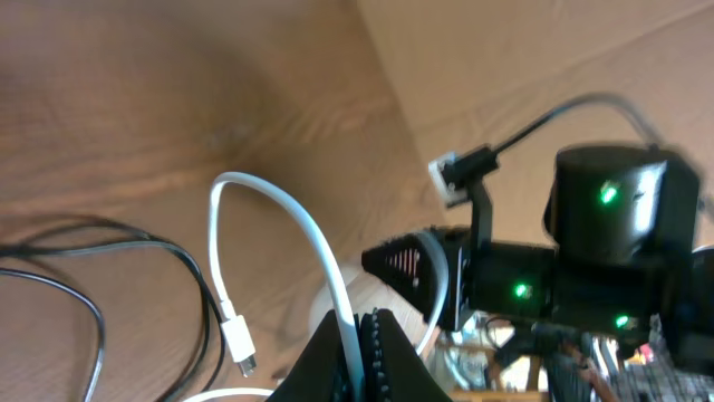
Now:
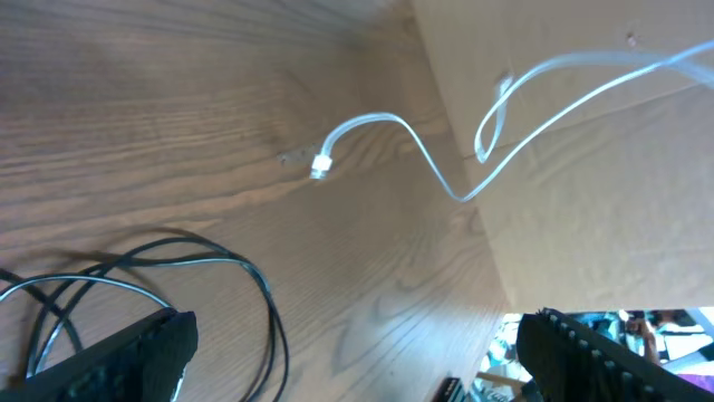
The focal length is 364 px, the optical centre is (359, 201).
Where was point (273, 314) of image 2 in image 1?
[206, 295]
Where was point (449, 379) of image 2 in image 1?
hidden
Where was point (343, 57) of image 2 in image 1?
[272, 34]
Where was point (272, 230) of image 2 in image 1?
[200, 212]
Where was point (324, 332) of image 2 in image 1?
[265, 310]
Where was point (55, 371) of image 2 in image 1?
on the gripper
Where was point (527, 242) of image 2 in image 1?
hidden
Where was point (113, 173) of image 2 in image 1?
[1, 160]
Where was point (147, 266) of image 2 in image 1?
[51, 254]
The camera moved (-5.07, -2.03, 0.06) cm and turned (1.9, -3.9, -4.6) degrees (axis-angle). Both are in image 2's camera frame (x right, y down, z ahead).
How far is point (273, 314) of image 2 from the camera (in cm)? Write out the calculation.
In image 1: (206, 295)
Lens distortion: small
With the camera's turn undone = (206, 295) rotated by (-1.9, 3.9, 4.6) degrees = (226, 294)
Parallax in x = 226 - 273 = -47 px
Pixels from centre = 226 - 359 = -133 px
Depth = (focal length · move right - pixels from centre · move ahead) / parallax = (364 · (-5.07) - (-133) · 0.06) / (-47) = (-1845.48 - (-7.98)) / (-47) = -1837.5 / (-47) = 39.1 cm
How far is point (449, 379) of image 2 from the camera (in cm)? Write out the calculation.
In image 1: hidden, so can't triangulate
Estimated depth ≈ 62.0 cm
